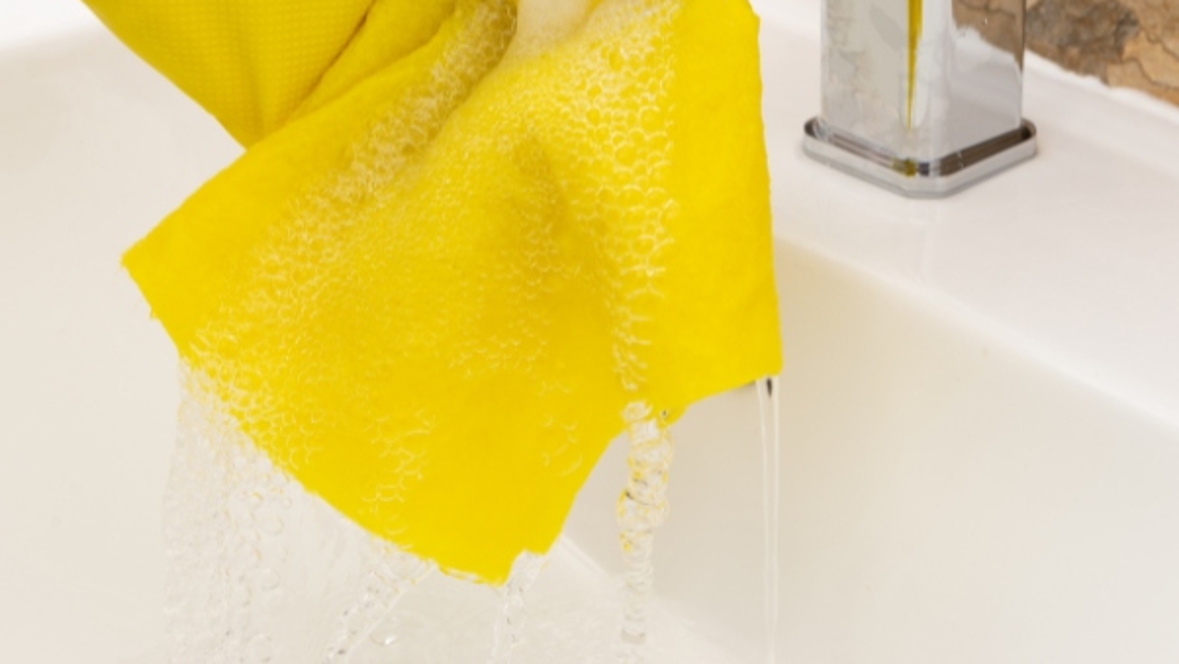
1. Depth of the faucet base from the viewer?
About 69.5 cm
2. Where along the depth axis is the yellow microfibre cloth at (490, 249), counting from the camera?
About 59.8 cm
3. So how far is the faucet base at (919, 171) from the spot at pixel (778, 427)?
About 7.5 cm
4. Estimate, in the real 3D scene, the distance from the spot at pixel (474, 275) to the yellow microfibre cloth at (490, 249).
About 0.7 cm
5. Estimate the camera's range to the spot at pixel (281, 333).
About 62.3 cm
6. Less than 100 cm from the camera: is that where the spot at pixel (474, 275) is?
Yes
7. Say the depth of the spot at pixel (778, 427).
About 69.4 cm
